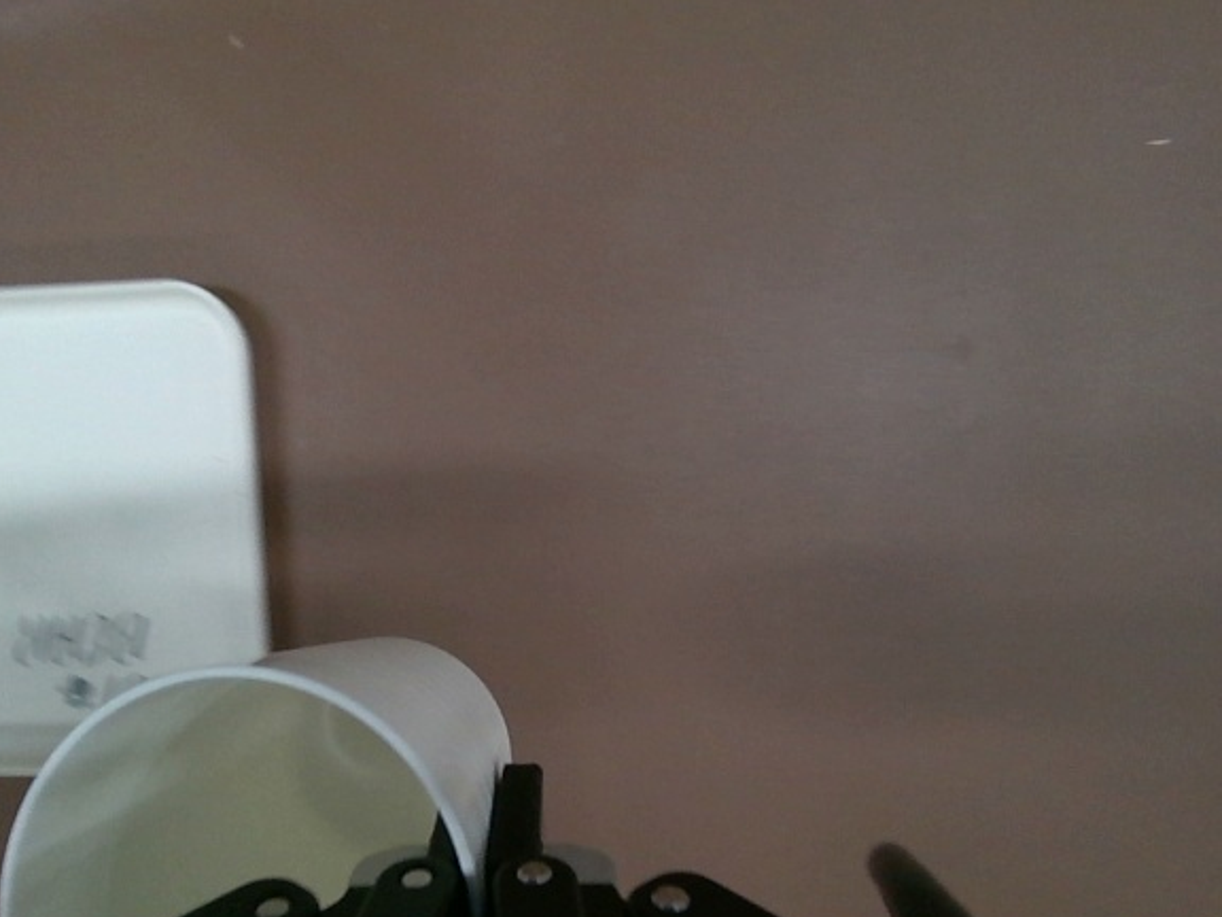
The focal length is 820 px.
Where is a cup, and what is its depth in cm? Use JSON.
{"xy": [295, 765], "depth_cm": 19.4}
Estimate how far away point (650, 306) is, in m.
0.348
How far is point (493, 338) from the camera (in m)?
0.353
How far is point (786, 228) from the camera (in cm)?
34.1
